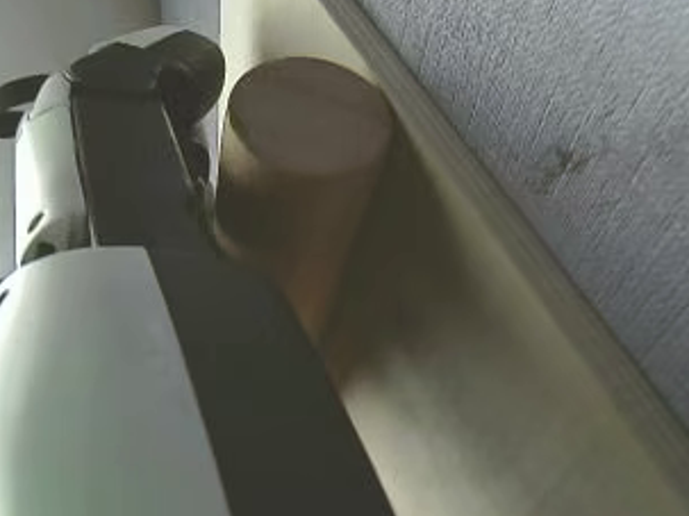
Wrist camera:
From the viewpoint of this photo, the spot at pixel (151, 378) is 2.5 inches away.
Between the spot at pixel (465, 353) and the spot at pixel (289, 471), the one that comes first in depth is the spot at pixel (289, 471).
Behind the spot at pixel (87, 292), at a greater camera distance, sits the spot at pixel (442, 323), by 2.1 inches.
Seen from the camera, the spot at pixel (237, 337) lies at a depth of 2.8 inches.
The spot at pixel (303, 214) lies at roughly 4.5 inches from the camera.
